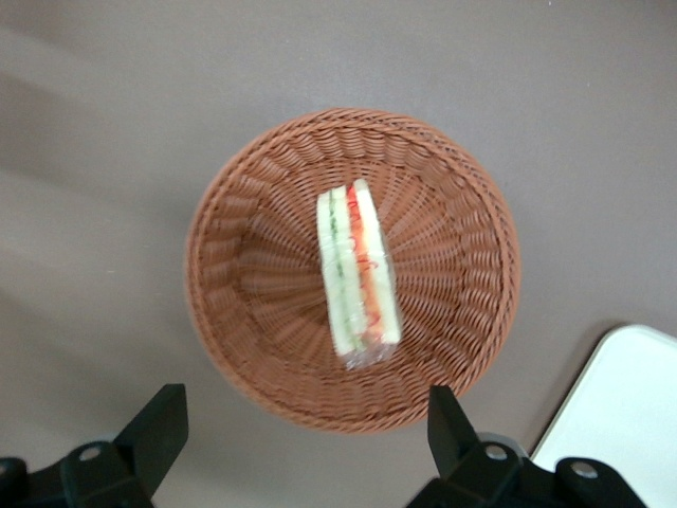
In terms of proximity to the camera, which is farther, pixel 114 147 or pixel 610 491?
pixel 114 147

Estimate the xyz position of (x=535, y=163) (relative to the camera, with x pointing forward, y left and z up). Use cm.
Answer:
(38.4, -18.3, 9.0)

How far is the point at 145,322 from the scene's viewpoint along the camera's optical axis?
42.6cm

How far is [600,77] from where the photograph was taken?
367 millimetres

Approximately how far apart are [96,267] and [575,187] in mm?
478

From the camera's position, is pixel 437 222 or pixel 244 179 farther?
pixel 437 222

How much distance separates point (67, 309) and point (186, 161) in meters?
0.204

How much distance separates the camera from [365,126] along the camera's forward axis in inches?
12.90

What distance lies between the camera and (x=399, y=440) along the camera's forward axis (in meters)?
0.448

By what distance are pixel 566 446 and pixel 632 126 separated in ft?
1.087

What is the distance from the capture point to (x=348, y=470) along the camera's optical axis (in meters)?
0.457

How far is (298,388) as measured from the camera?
0.403 metres

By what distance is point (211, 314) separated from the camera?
378mm

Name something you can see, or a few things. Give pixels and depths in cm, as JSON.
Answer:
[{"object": "tray", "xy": [623, 422], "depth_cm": 43.3}, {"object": "basket", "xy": [234, 319], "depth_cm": 39.5}, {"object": "sandwich", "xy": [359, 277], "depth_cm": 30.8}]

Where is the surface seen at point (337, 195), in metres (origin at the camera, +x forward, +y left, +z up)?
(0.353, 0.003, 0.055)

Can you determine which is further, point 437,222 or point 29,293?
point 29,293

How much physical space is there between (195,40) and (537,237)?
1.213 ft

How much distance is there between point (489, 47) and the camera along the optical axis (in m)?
0.364
